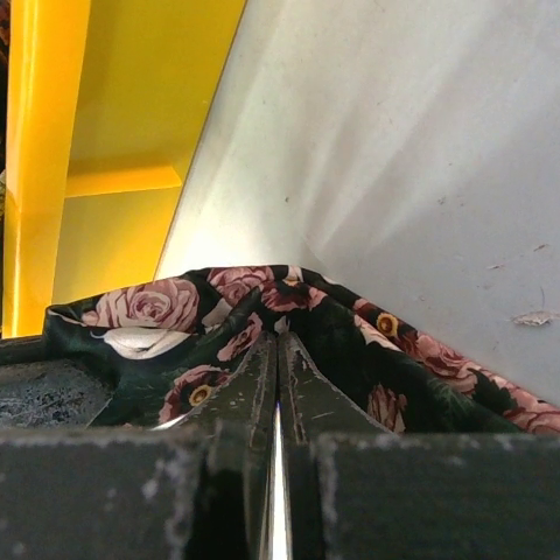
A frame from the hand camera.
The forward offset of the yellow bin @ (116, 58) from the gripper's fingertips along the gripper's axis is 3.6 centimeters.
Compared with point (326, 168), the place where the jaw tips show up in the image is lower.
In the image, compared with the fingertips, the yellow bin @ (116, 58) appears higher.
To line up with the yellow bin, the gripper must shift left.
